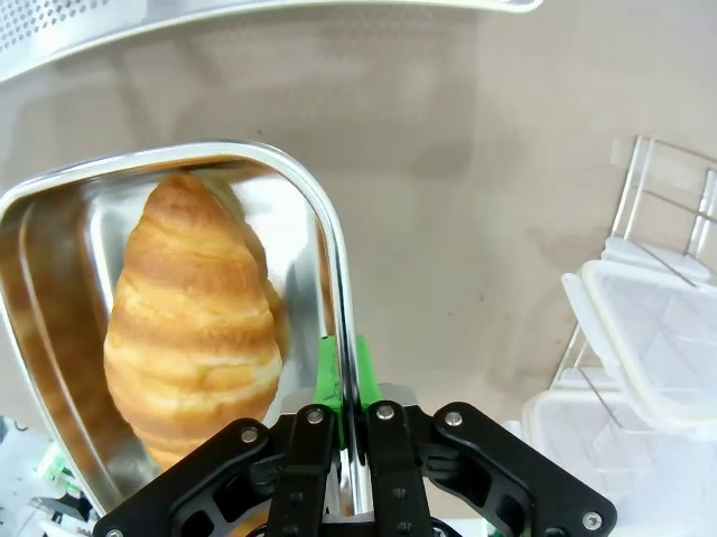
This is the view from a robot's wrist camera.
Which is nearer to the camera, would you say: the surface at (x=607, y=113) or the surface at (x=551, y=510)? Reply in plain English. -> It looks like the surface at (x=551, y=510) is nearer.
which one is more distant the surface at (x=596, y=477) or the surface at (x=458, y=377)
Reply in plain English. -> The surface at (x=458, y=377) sits farther back.
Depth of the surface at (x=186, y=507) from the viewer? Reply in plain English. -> Around 7.6 cm.
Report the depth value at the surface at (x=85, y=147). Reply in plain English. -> The depth is 25.9 cm.
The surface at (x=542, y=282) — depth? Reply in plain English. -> The surface at (x=542, y=282) sits about 28.8 cm away.
